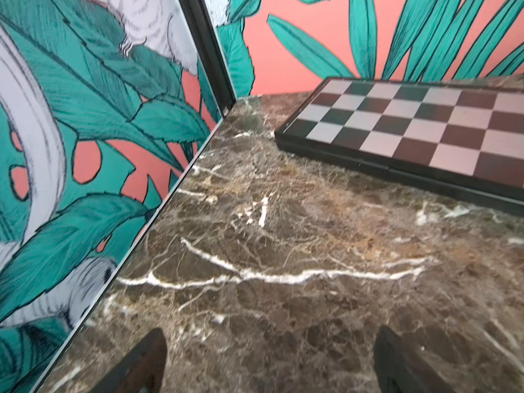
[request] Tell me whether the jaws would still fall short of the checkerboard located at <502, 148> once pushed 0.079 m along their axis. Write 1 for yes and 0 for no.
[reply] 1
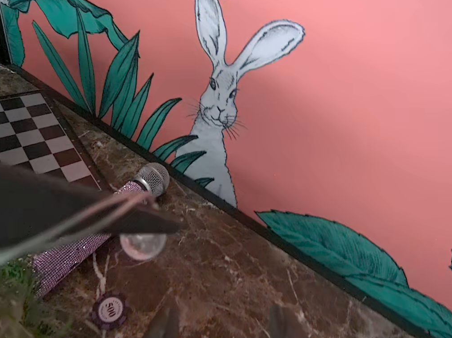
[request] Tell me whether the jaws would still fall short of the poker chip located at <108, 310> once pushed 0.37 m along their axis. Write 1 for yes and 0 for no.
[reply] 0
